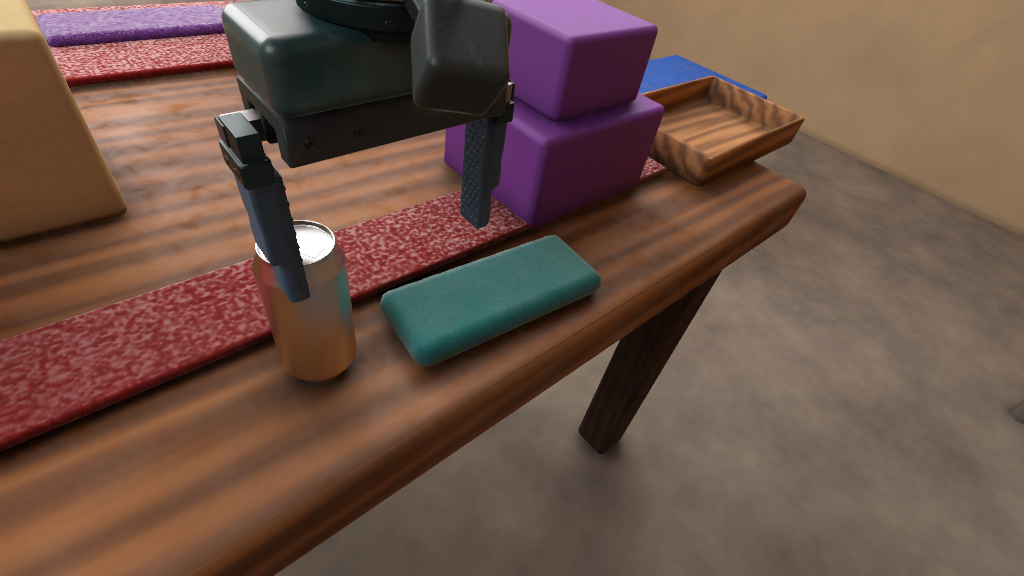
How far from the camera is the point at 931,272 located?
6.834 ft

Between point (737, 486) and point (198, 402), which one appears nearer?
point (198, 402)

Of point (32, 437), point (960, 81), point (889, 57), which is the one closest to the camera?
point (32, 437)

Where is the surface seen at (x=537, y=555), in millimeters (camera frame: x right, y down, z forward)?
(56, 583, 1052)

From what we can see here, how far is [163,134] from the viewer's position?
62.2 centimetres

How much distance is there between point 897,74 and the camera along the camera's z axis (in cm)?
257.0

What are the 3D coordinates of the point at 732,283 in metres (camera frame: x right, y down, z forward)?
(0.837, -0.017, 1.831)

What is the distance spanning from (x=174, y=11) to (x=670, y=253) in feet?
3.08

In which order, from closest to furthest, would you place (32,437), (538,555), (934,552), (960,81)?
(32,437)
(538,555)
(934,552)
(960,81)

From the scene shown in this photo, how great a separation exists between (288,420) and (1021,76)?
3.33 m

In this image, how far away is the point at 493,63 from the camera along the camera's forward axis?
132 millimetres

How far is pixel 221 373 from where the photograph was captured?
391mm

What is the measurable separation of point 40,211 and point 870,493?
173.1cm

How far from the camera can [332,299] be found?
33.8 centimetres

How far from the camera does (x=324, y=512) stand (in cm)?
34.6

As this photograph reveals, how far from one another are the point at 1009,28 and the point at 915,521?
94.08 inches

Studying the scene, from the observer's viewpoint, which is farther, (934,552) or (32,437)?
(934,552)

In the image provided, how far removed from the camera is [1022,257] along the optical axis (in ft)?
7.51

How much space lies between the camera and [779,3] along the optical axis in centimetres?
285.2

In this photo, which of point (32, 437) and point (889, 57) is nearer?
point (32, 437)

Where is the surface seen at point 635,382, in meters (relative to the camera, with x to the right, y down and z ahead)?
(0.262, 0.201, 1.025)

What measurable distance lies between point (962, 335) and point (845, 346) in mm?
548

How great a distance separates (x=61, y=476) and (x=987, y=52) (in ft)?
11.36
